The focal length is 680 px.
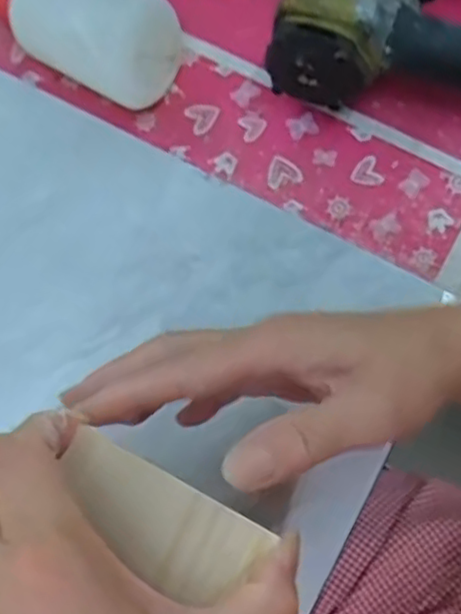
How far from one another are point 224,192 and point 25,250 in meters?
0.121

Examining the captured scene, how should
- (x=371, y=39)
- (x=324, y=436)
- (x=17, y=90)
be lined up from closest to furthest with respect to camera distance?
(x=324, y=436) < (x=371, y=39) < (x=17, y=90)

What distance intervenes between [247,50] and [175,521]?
1.063 feet

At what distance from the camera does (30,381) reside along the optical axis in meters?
0.389

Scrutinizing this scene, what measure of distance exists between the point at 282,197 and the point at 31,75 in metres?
0.189

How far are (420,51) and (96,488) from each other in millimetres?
317

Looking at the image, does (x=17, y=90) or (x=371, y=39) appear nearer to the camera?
(x=371, y=39)

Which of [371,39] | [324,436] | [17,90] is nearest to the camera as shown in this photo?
[324,436]

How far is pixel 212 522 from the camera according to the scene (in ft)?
0.802

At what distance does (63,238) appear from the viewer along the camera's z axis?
409 millimetres

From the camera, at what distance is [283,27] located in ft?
1.291

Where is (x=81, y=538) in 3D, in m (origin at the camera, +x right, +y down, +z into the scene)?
(-0.045, 0.071, 0.208)

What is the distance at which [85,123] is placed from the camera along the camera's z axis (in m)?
0.438

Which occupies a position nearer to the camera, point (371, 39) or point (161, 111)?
point (371, 39)

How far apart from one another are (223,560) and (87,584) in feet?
0.187

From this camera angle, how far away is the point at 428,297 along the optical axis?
386 millimetres

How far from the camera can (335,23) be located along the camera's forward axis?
385 mm

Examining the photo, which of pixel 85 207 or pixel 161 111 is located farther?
pixel 161 111

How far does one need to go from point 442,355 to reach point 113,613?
5.98 inches

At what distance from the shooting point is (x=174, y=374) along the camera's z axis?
277mm

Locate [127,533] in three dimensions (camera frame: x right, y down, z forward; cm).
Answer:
(-3.7, 8.3, 24.7)

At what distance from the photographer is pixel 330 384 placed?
0.268 meters

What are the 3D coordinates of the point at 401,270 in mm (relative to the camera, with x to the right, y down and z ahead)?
(101, -21, 393)
